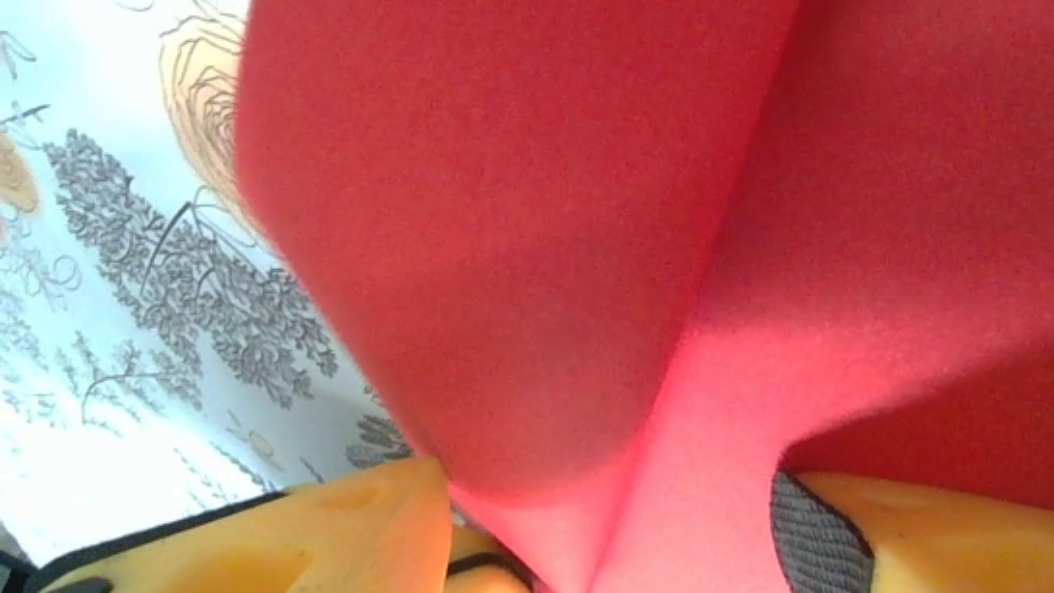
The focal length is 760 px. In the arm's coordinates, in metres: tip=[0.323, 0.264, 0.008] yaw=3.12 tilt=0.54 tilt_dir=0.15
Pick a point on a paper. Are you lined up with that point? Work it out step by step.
Paper: at (637, 85)
Spot straight below the gripper: (649, 462)
Offset right in the picture: about -0.001 m
Offset up in the picture: about 0.051 m
Picture right, in the arm's axes = (cos(yaw), sin(yaw)) = (cos(3.12), sin(3.12)) = (-1.000, 0.022)
Picture up, in the arm's axes = (-sin(yaw), cos(yaw)) = (-0.022, -1.000)
Move = offset right * picture right + offset up * picture up = -0.001 * (-1.000, 0.022) + 0.051 * (-0.022, -1.000) = (0.000, -0.051) m
New position = tip + move = (0.323, 0.264) + (0.000, -0.051) = (0.323, 0.213) m
Distance to move = sqrt(0.000^2 + (-0.051)^2) = 0.051 m
Lined up (within 0.02 m)? 0.051 >= 0.02, so no
